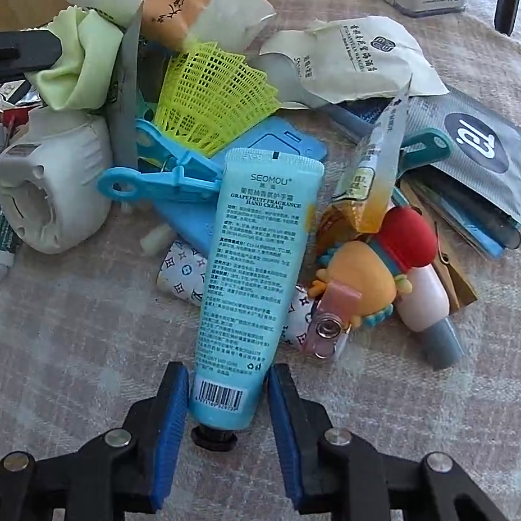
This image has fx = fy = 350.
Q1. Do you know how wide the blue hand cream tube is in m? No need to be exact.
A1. 0.03m.

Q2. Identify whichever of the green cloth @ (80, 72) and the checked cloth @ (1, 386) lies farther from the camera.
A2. The checked cloth.

